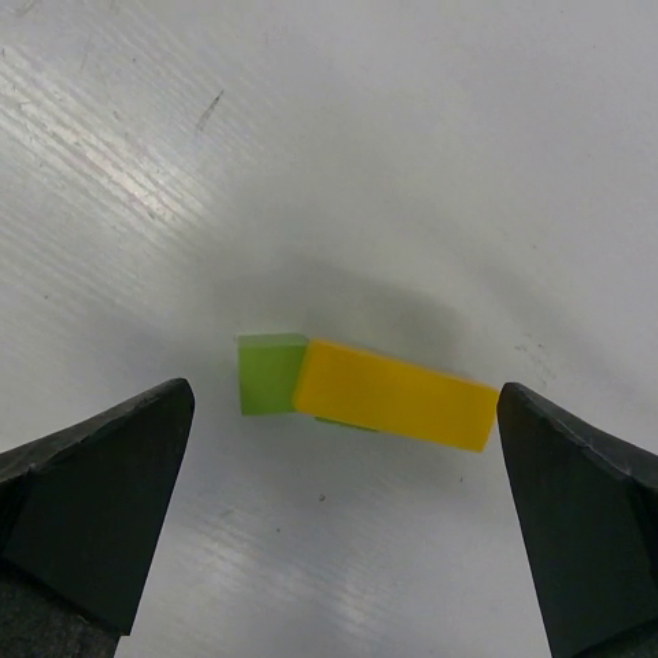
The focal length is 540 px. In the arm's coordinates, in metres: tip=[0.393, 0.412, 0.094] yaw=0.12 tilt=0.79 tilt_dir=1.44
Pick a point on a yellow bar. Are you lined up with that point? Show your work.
Yellow bar: at (355, 387)
Spot straight below the gripper: (320, 368)
Offset right in the image ≈ 0.012 m
Offset up in the image ≈ -0.008 m
Image right, in the arm's axes = (cos(yaw), sin(yaw)) = (cos(0.12), sin(0.12)) = (0.993, 0.120)
Image up, in the arm's axes = (-sin(yaw), cos(yaw)) = (-0.120, 0.993)
Move = offset right × image right + offset up × image up = 0.012 × (0.993, 0.120) + (-0.008) × (-0.120, 0.993) = (0.013, -0.007) m
New position = tip + move = (0.393, 0.412) + (0.013, -0.007) = (0.406, 0.405) m
Length of the move = √(0.013² + (-0.007)²) = 0.015 m
Lined up (within 0.02 m)? 0.015 < 0.02, so yes
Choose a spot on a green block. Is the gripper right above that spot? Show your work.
Green block: at (270, 357)
Spot straight below the gripper: (320, 368)
Offset right in the image ≈ -0.017 m
Offset up in the image ≈ 0.002 m
Image right, in the arm's axes = (cos(yaw), sin(yaw)) = (cos(0.12), sin(0.12)) = (0.993, 0.120)
Image up, in the arm's axes = (-sin(yaw), cos(yaw)) = (-0.120, 0.993)
Move = offset right × image right + offset up × image up = -0.017 × (0.993, 0.120) + 0.002 × (-0.120, 0.993) = (-0.017, 0.000) m
New position = tip + move = (0.393, 0.412) + (-0.017, 0.000) = (0.376, 0.412) m
Length of the move = √((-0.017)² + 0.000²) = 0.017 m
Lined up (within 0.02 m)? 0.017 < 0.02, so yes
